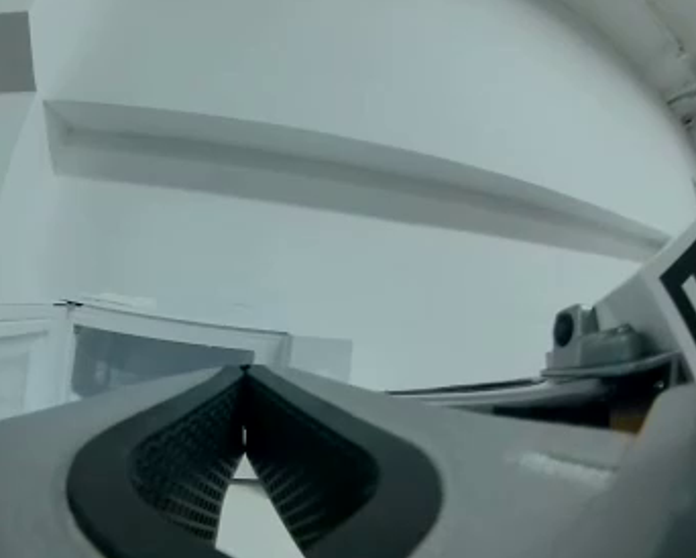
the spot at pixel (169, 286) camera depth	69.2 centimetres
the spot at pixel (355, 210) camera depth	91.7 centimetres
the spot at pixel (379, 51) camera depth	82.7 centimetres
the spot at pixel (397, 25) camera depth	87.9 centimetres
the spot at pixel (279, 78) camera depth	68.4 centimetres
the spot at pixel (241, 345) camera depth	44.0 centimetres
